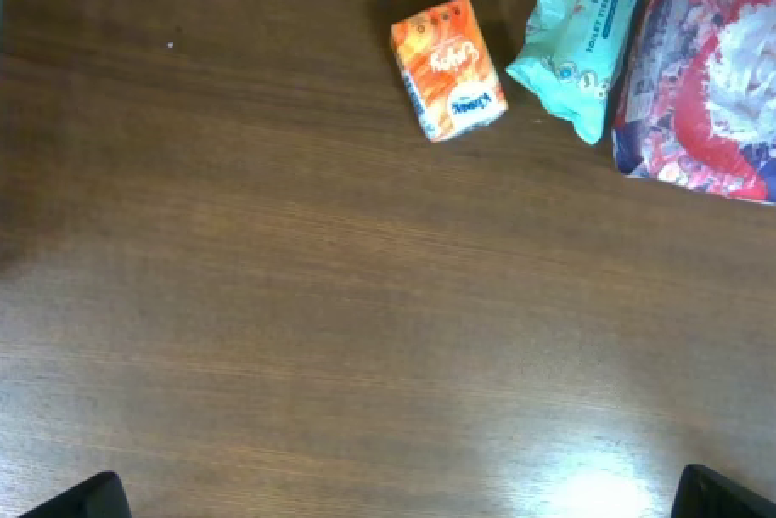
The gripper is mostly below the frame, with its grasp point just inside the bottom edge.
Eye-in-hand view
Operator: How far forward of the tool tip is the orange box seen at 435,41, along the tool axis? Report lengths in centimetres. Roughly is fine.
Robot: around 31 cm
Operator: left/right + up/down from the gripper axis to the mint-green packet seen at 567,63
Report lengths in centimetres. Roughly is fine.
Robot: 10 cm right, then 6 cm up
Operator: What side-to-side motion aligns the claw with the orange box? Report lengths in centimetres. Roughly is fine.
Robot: 2 cm right
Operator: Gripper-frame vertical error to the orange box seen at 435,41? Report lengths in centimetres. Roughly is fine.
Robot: 7 cm up
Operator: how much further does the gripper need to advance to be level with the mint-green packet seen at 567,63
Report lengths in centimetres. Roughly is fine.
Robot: around 30 cm
